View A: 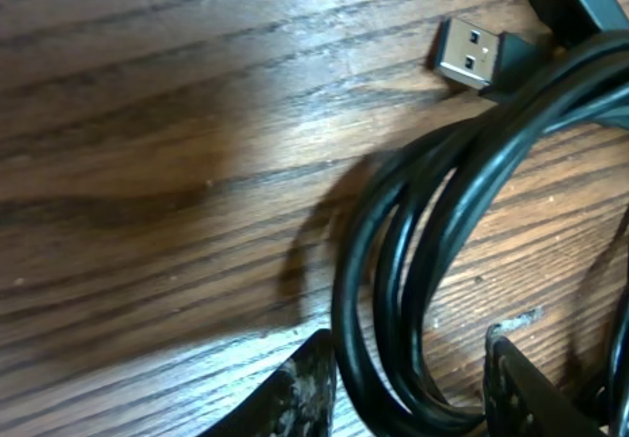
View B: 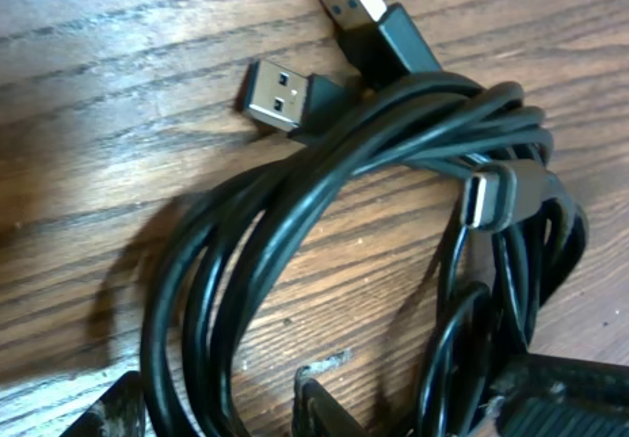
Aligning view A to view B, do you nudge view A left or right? left
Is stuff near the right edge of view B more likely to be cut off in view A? yes
